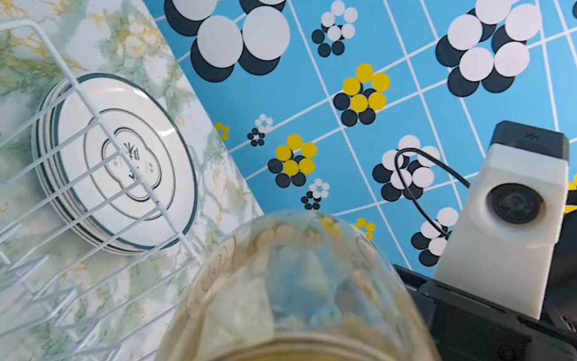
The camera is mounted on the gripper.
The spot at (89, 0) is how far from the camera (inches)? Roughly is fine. 20 inches.
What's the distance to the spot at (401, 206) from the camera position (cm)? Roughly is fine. 73 centimetres.
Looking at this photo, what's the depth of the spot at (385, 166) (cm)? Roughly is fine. 70 centimetres.
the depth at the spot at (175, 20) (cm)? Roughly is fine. 68 centimetres.
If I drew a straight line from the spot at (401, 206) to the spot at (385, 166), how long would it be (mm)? 78 millimetres.
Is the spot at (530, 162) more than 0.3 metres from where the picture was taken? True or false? False.
